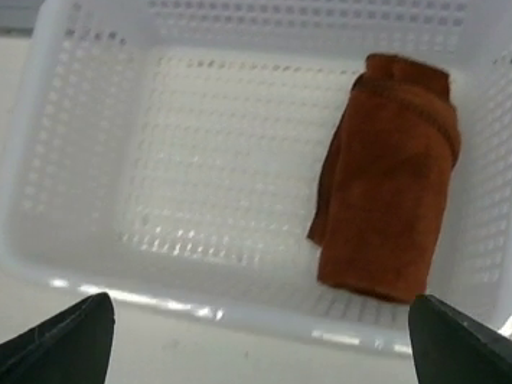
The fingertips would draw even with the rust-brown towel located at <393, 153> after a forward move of 20.4 cm.
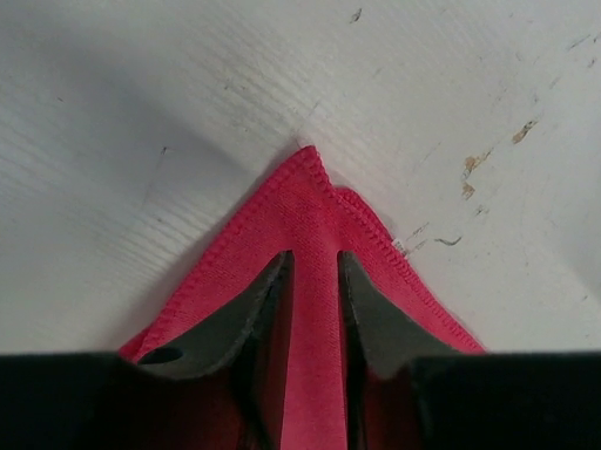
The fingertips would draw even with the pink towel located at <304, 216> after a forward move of 3.6 cm.
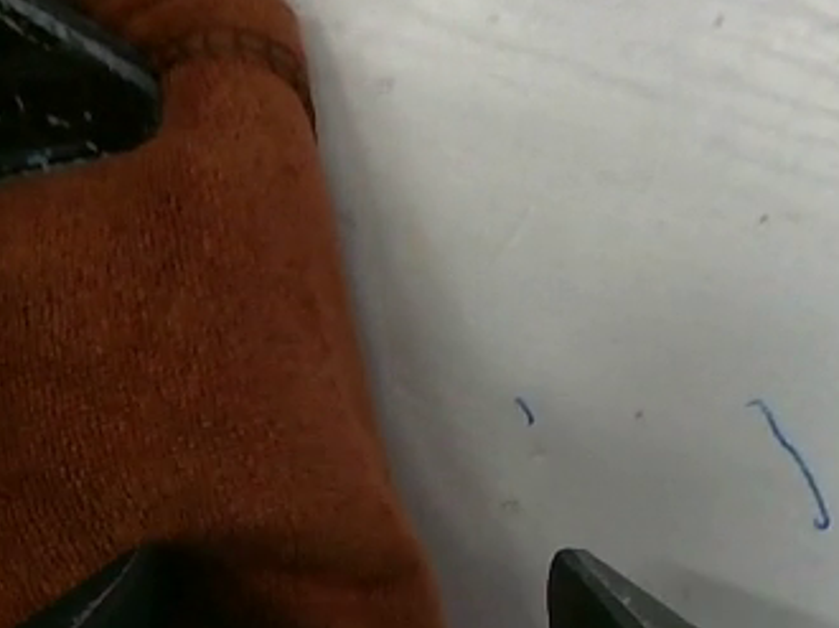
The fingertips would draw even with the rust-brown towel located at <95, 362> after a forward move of 2.6 cm.
